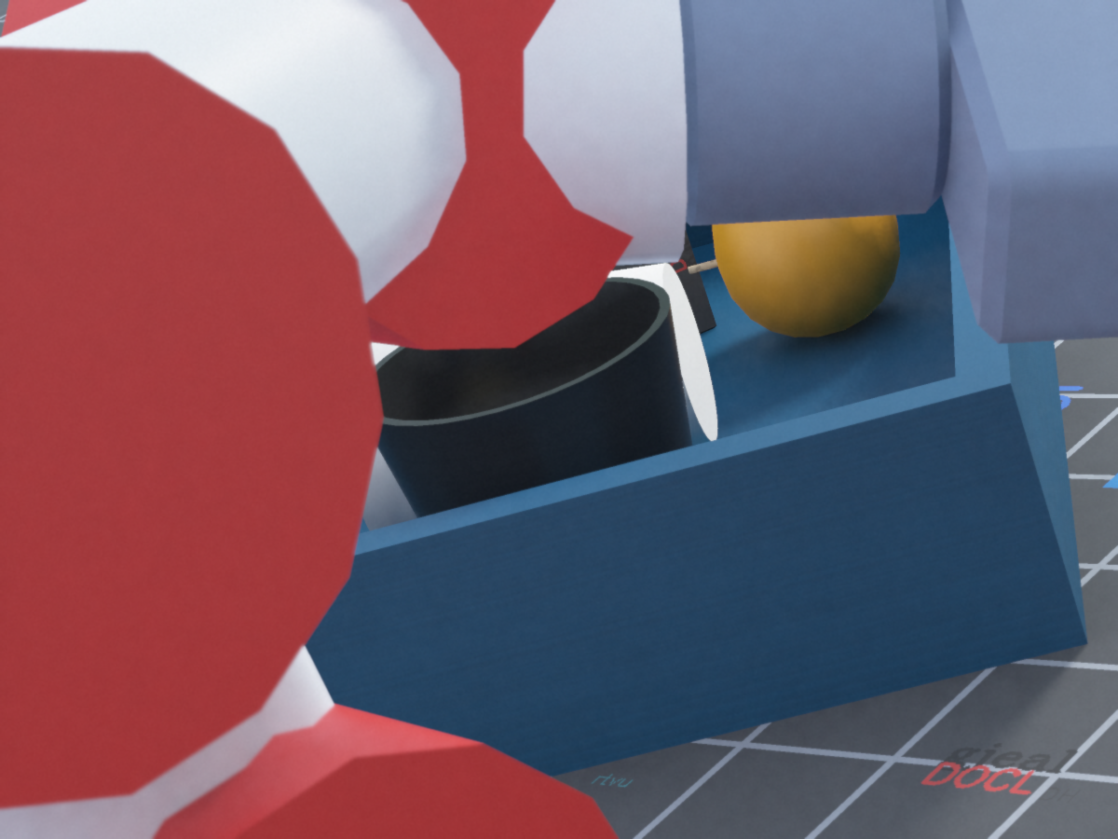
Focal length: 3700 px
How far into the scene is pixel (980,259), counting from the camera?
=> around 27.8 inches
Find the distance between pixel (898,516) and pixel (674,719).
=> around 3.2 inches
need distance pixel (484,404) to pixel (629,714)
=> around 5.1 inches
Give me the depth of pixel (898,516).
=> around 37.0 inches
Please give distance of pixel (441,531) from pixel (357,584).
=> around 1.1 inches
